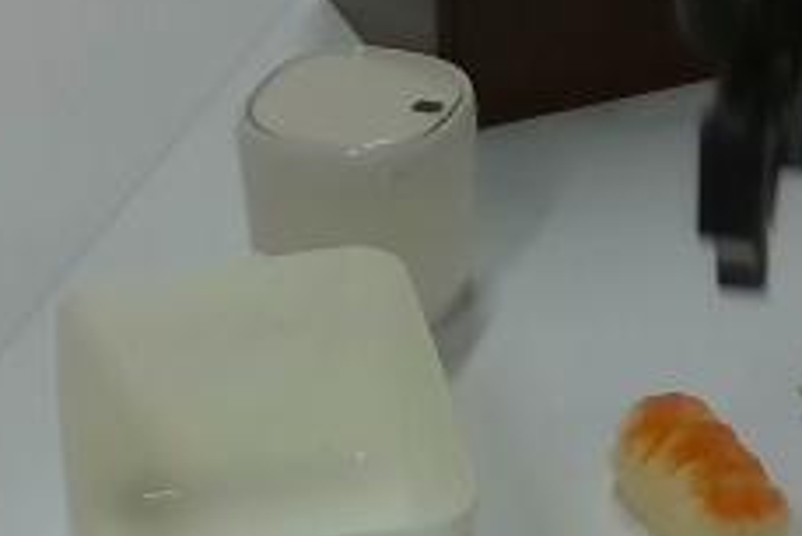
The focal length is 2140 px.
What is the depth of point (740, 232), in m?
0.868
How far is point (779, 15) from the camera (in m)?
0.829
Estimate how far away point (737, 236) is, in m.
0.866
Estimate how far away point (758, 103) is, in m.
0.856
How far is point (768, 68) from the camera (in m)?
0.846
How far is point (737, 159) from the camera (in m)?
0.842
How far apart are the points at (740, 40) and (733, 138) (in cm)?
3.9
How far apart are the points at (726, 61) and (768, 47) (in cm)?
1.9
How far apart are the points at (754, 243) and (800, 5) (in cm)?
9.6
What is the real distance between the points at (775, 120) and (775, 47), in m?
0.035
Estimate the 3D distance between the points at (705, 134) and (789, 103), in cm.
5.1
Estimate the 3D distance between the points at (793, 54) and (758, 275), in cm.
10.2
